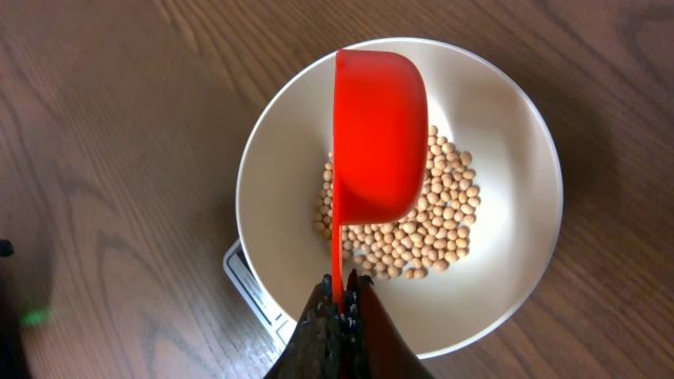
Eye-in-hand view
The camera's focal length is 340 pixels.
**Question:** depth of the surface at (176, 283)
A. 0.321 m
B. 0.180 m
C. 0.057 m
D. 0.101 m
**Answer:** A.

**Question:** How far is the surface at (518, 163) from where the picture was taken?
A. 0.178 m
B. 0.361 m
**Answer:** A.

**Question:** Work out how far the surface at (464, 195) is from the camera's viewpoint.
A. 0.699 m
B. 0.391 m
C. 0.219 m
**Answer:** C.

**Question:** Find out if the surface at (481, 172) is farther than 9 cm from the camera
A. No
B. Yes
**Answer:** B.

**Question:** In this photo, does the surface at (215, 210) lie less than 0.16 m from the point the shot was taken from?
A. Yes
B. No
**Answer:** B.

